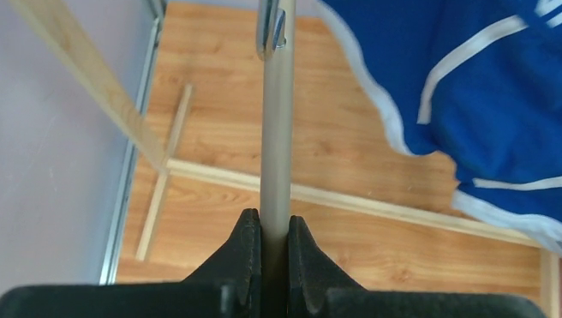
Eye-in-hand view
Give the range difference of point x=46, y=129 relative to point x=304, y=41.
Depth difference is -25.7 centimeters.
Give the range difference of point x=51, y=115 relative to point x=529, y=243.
Depth difference is -15.8 centimeters.
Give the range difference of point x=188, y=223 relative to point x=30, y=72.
Depth difference is 18.7 centimeters.
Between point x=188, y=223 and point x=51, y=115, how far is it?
Around 23.0 centimeters, point to point.
